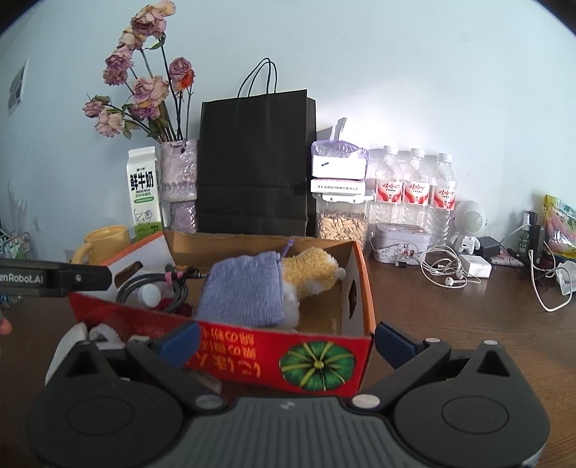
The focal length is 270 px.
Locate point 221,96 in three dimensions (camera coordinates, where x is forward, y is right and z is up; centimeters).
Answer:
(57.6, -17.2, 41.6)

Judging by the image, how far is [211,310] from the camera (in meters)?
0.252

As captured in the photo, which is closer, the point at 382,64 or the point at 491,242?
the point at 382,64

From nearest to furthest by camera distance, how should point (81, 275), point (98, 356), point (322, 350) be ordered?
1. point (98, 356)
2. point (81, 275)
3. point (322, 350)

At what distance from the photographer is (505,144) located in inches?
17.55

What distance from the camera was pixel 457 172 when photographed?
0.511 m

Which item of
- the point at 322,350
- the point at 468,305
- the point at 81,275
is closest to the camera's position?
the point at 81,275

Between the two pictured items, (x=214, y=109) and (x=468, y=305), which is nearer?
(x=468, y=305)

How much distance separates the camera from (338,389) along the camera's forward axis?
0.204m

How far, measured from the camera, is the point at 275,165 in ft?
1.687

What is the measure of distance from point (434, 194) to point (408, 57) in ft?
1.091

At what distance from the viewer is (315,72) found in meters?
0.509

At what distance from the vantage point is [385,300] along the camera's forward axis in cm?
36.6

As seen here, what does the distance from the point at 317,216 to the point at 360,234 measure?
0.093 m

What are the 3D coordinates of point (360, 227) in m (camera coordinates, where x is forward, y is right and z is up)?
(0.503, 0.139, 0.063)

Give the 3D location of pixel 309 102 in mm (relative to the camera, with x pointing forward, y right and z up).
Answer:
(457, 40, 307)

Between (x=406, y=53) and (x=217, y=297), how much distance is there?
643 mm

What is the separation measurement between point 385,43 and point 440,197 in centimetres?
38.7

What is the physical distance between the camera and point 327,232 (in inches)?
20.60

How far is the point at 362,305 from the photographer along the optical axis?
233 millimetres

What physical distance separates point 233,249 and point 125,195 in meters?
0.633

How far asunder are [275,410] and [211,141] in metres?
0.588
